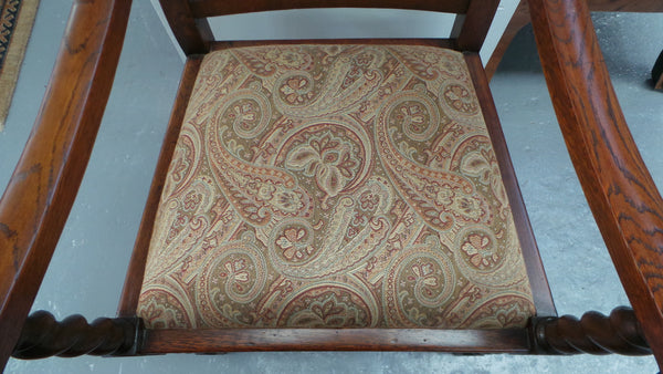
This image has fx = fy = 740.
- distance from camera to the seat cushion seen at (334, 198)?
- 912 millimetres
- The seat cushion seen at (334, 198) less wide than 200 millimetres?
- no
